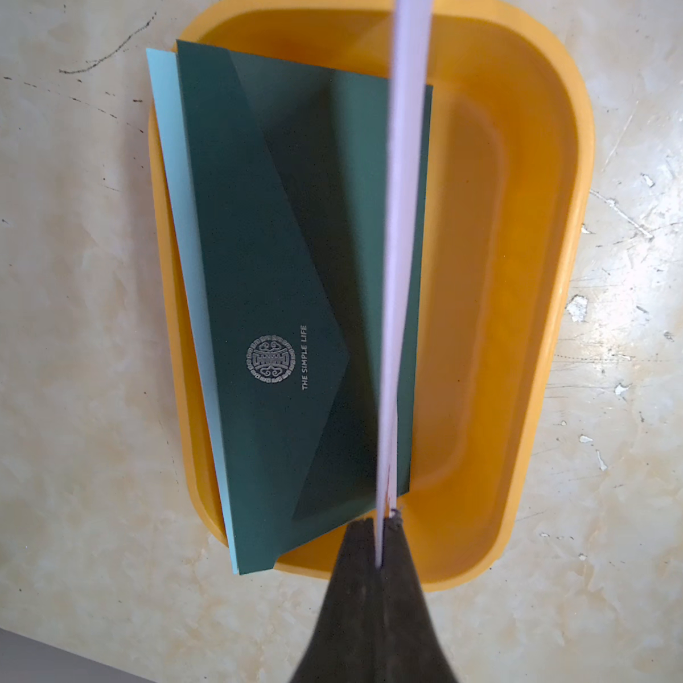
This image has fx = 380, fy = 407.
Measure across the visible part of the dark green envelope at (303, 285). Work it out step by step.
Real span ≈ 20.5 cm
Opposite edges: (281, 61), (328, 531)
Span in pixels = √((328 - 281)² + (531 - 61)²) = 472 px
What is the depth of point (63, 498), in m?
0.299
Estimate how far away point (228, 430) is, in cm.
17.1
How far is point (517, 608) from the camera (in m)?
0.286
